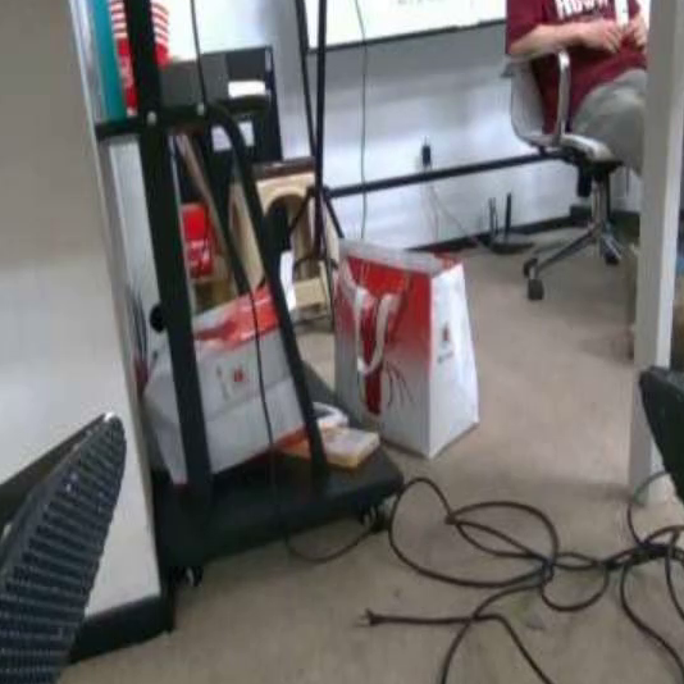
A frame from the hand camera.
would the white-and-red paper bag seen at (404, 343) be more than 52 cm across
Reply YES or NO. NO
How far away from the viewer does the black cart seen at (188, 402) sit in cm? 99.1 cm
